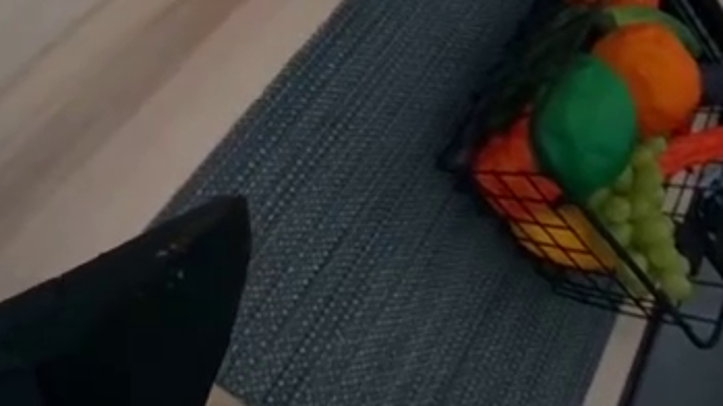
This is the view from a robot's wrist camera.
**Question:** Could you check whether the gripper is right or left of the basket at column 568, row 245 in this image?
**Answer:** Left.

**Question:** Which way should the gripper move sideways to line up with the green round fruit at column 583, row 127, left or right?
**Answer:** Right.

**Question:** Tell me whether the green round fruit at column 583, row 127 needs to go down or up in the image to reach the basket at column 568, row 245.
**Answer:** Down.

